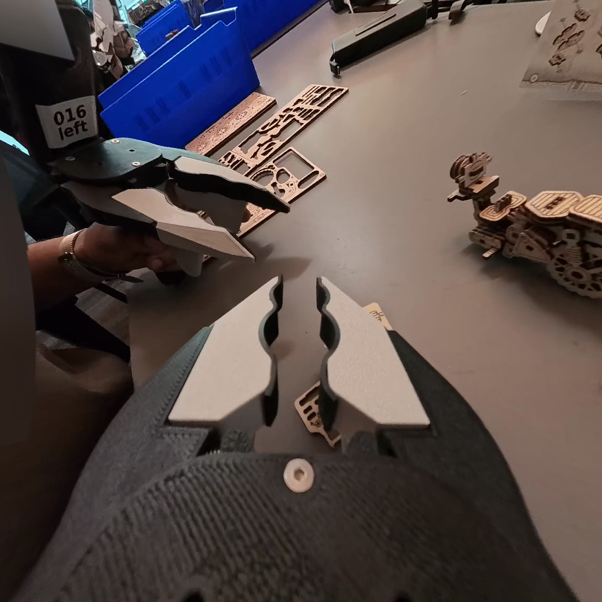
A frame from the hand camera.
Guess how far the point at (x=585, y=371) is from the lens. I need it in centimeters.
12.1
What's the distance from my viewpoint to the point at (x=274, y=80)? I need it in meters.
0.480
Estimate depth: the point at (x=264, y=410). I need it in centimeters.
7.2
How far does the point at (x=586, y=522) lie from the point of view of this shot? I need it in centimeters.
9.9
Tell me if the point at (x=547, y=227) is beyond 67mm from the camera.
Yes
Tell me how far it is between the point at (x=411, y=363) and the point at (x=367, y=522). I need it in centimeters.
4.7
